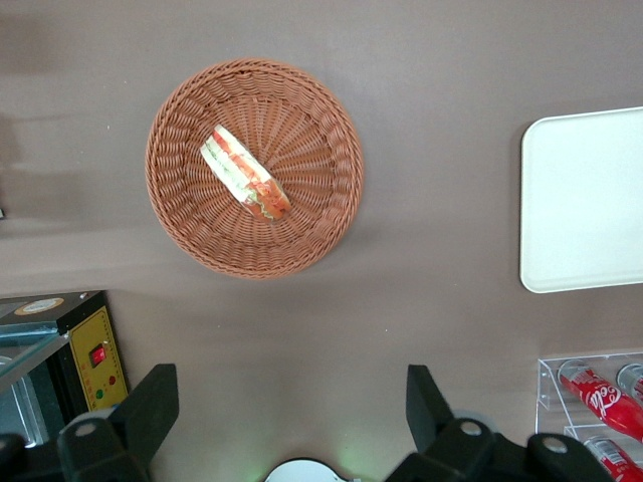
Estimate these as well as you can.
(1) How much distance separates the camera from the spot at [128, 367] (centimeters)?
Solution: Around 65.8 centimeters.
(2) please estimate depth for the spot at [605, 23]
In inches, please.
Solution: Around 20.6 inches.
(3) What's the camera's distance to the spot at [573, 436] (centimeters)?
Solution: Somewhere near 67.5 centimeters.
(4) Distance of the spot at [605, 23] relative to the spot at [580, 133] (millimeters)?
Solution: Somewhere around 141 millimeters.
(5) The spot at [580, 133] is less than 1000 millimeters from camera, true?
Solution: yes
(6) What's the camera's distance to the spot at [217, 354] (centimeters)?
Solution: Roughly 65.0 centimeters from the viewpoint.
